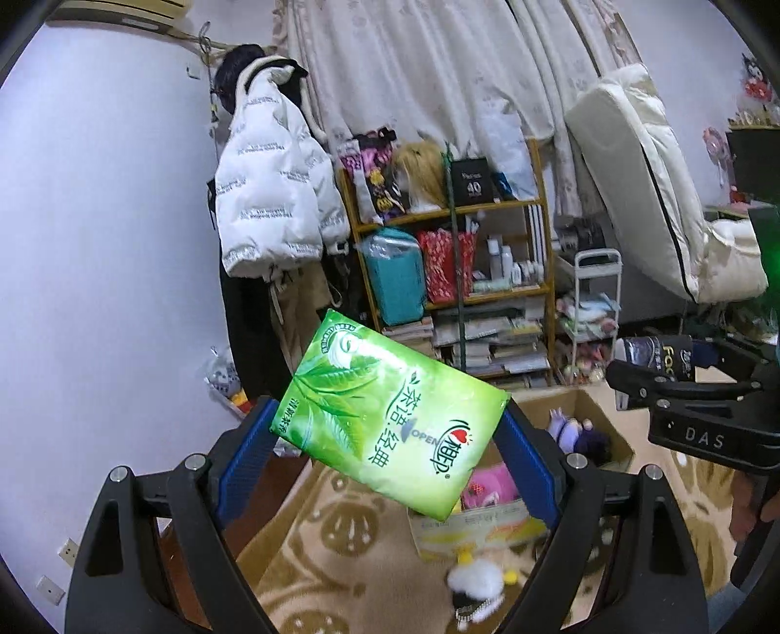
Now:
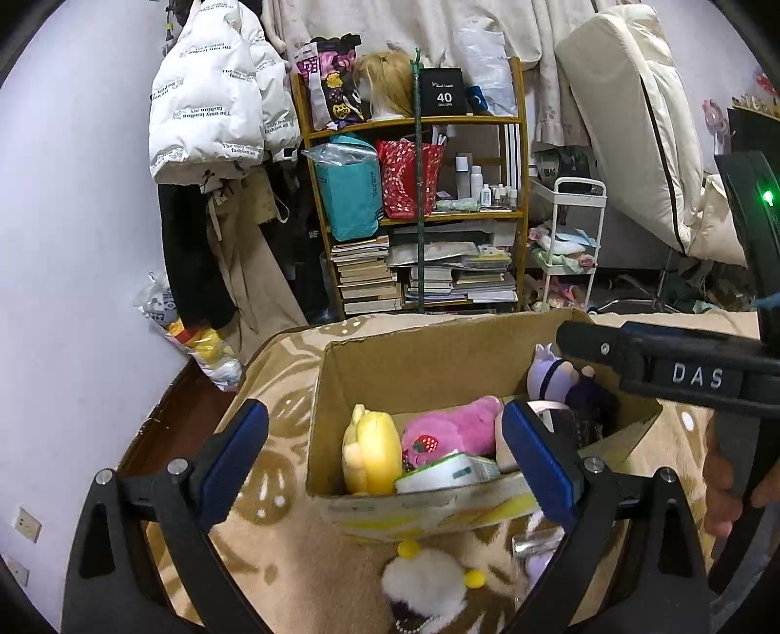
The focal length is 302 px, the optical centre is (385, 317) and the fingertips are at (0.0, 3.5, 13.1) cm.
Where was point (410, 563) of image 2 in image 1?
[466, 567]
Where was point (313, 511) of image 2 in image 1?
[392, 542]
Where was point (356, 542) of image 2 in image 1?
[426, 558]
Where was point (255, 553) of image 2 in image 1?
[345, 576]
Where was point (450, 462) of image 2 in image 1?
[492, 498]
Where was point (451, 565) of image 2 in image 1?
[494, 569]
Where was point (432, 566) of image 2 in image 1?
[481, 569]
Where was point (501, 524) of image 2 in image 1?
[529, 542]
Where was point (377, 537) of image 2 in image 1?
[442, 550]
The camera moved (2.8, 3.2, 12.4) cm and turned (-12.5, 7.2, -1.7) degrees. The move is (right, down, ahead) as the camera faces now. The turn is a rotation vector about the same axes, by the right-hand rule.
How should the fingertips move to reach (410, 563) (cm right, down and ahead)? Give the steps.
In image 1: (466, 567)
Lens distortion: too large to triangulate
Estimated depth ≈ 15.4 cm
Right of the camera ≈ 1.7 cm
Down from the camera ≈ 16.7 cm
Offset = (right, down, depth) - fingertips = (1.7, 16.7, 15.4) - (0.0, 3.5, 13.1) = (1.7, 13.2, 2.3) cm
Between the fingers? no
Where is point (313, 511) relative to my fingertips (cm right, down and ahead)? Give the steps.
In image 1: (392, 542)
Lens distortion: too large to triangulate
Estimated depth ≈ 23.3 cm
Right of the camera ≈ -6.7 cm
Down from the camera ≈ 18.1 cm
Offset = (right, down, depth) - fingertips = (-6.7, 18.1, 23.3) - (0.0, 3.5, 13.1) = (-6.7, 14.6, 10.2) cm
Between the fingers? no
